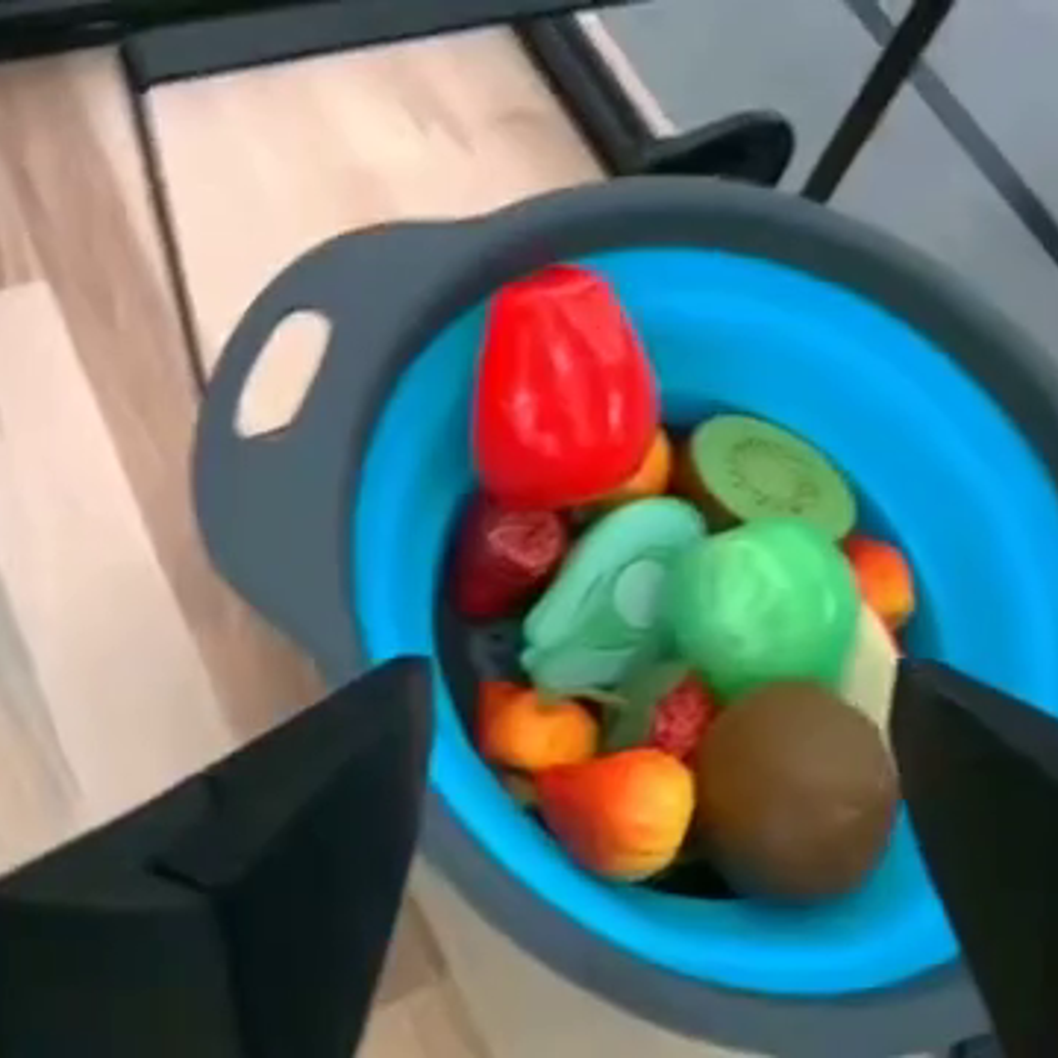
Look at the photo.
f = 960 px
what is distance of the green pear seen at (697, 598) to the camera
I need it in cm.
Roughly 23.4 cm.
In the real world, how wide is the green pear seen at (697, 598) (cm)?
Approximately 4.7 cm.
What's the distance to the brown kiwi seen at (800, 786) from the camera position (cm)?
Looks like 20.7 cm.
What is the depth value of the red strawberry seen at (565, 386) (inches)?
It's roughly 8.9 in from the lens.
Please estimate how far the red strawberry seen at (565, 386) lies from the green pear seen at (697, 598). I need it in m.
~0.060 m
